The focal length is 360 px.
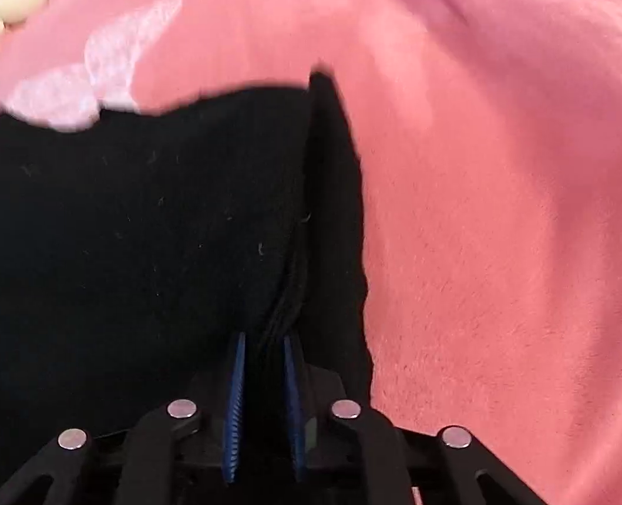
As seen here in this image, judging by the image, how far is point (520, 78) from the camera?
210mm

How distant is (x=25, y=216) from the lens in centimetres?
13.2

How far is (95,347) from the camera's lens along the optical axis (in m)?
0.119

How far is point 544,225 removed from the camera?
16.7 centimetres

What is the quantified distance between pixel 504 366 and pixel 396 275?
2.62 inches

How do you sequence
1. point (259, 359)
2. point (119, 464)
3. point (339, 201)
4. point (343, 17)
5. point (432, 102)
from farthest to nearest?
point (343, 17) → point (432, 102) → point (339, 201) → point (259, 359) → point (119, 464)

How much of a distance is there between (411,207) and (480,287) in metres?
0.051

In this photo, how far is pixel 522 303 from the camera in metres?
0.150

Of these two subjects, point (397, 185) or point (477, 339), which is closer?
point (477, 339)

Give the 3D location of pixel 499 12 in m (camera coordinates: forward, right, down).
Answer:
(0.224, 0.168, -0.198)

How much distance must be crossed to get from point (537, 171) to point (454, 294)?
101 mm

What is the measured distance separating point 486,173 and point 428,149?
36mm

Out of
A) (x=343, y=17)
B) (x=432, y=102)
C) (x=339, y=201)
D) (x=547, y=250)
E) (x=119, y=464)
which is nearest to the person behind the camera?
(x=119, y=464)

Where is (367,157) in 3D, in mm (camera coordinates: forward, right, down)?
(182, 30, -49)

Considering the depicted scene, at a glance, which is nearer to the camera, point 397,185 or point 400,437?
point 400,437

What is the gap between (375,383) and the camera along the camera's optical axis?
139 millimetres

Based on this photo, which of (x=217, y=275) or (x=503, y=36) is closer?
(x=217, y=275)

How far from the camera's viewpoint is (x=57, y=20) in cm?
36.2

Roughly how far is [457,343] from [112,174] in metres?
0.169

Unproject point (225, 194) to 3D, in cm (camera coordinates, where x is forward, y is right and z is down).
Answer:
(13.0, -3.2, -2.2)

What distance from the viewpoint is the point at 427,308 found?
15.1 centimetres

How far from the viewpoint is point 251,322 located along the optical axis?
117 millimetres

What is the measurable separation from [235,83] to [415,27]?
16.3cm
